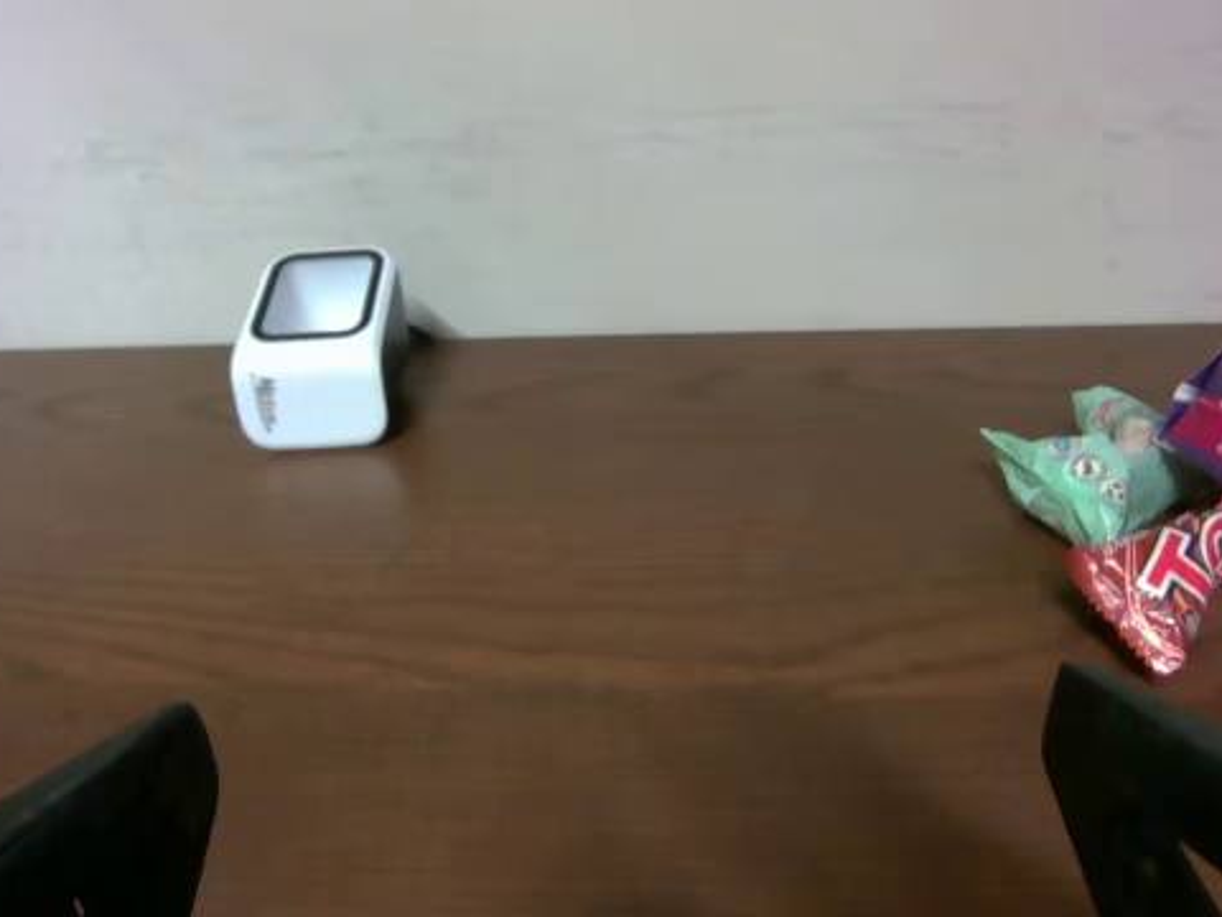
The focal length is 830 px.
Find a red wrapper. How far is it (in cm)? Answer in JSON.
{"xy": [1149, 574], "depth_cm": 30.9}
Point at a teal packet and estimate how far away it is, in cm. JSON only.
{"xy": [1098, 482], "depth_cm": 36.5}
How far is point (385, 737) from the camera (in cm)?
31.0
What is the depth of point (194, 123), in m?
0.566
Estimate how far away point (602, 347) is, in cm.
60.6
